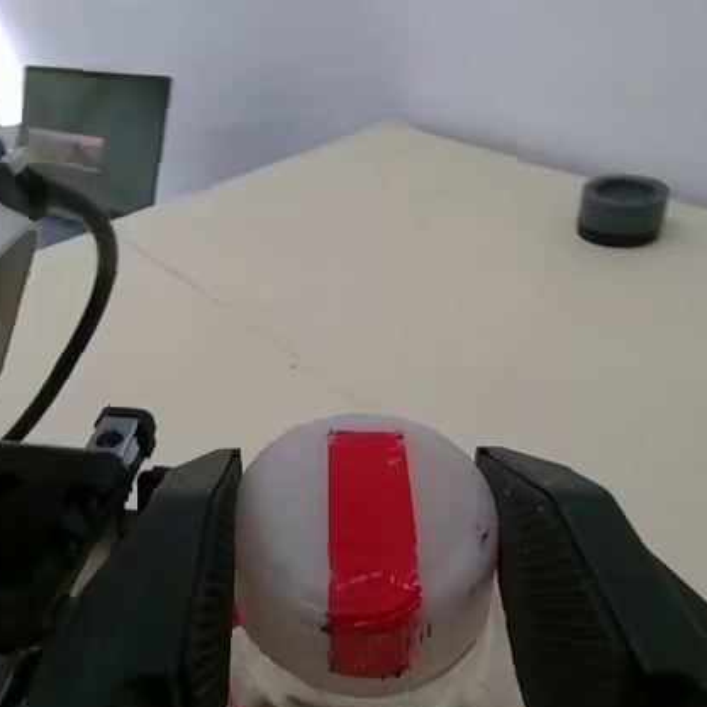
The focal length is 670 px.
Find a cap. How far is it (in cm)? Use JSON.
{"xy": [365, 543], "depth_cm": 8.4}
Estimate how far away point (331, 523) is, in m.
0.086
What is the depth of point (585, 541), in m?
0.069
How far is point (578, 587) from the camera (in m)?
0.066
